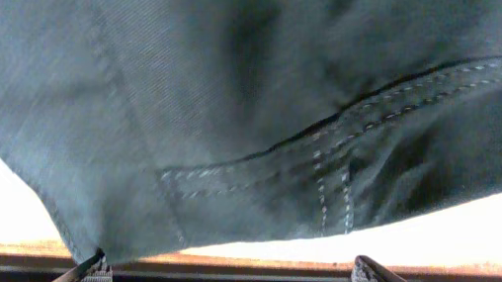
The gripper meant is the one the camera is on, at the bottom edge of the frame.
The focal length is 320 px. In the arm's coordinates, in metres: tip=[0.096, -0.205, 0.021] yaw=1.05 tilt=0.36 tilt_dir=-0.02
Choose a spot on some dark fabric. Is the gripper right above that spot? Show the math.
Dark fabric: at (209, 111)
Spot straight below the gripper: (216, 187)
Gap right in the picture ≈ 0.000 m
Gap up in the picture ≈ 0.029 m
Picture right, in the arm's axes = (cos(yaw), sin(yaw)) = (cos(1.05), sin(1.05)) = (0.498, 0.867)
Picture up, in the arm's axes = (-sin(yaw), cos(yaw)) = (-0.867, 0.498)
Move = gap right × picture right + gap up × picture up = 0.000 × (0.498, 0.867) + 0.029 × (-0.867, 0.498) = (-0.025, 0.014) m
Goal = tip + move = (0.096, -0.205) + (-0.025, 0.014) = (0.071, -0.191) m
Length of the move = √((-0.025)² + 0.014²) = 0.029 m
Lined up (within 0.02 m)? 0.029 ≥ 0.02, so no
